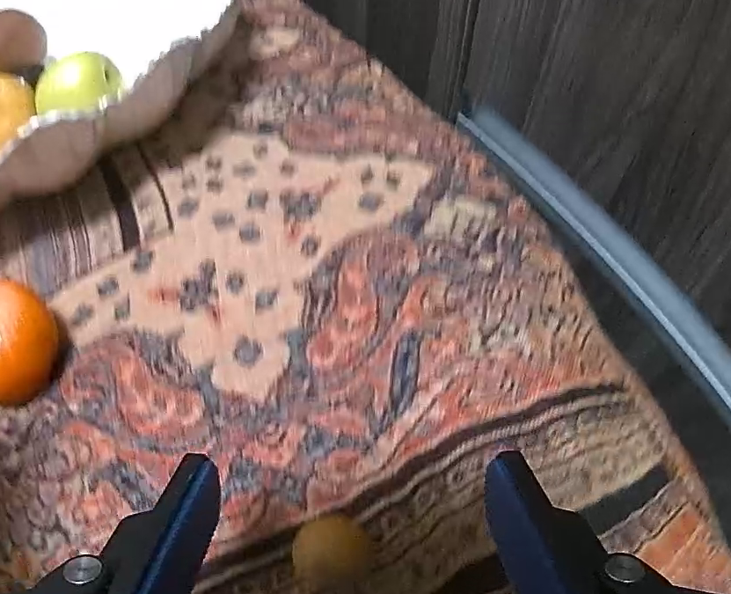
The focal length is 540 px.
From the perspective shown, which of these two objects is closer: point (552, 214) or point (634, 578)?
point (634, 578)

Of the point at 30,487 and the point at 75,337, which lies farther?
the point at 75,337

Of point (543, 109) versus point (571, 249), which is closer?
point (543, 109)

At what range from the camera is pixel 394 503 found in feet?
0.52

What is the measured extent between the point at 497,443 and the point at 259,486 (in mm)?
76

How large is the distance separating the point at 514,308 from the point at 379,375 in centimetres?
5.9

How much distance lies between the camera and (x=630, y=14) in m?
0.22

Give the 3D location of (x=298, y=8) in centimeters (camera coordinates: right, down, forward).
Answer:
(-4.5, -20.1, 33.9)

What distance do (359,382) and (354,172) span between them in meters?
0.10

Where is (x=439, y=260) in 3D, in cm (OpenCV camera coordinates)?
(2.9, -1.5, 21.5)

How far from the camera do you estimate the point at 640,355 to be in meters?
0.31

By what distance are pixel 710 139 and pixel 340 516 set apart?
234 millimetres

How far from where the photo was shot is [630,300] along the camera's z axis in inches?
12.04

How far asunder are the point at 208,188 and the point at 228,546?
154mm

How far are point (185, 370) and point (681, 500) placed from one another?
0.609 ft

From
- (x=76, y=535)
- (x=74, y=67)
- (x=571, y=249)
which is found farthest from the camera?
(x=571, y=249)

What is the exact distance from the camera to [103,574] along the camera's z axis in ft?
0.23

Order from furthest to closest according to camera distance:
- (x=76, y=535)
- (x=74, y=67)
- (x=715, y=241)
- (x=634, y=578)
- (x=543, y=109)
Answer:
(x=543, y=109) → (x=715, y=241) → (x=74, y=67) → (x=76, y=535) → (x=634, y=578)

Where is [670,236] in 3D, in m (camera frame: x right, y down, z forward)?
(0.169, -0.035, 0.268)

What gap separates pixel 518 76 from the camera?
314 mm

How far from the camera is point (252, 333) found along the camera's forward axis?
7.70 inches

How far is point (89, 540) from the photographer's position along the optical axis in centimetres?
14.9

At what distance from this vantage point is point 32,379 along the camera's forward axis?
0.546 feet
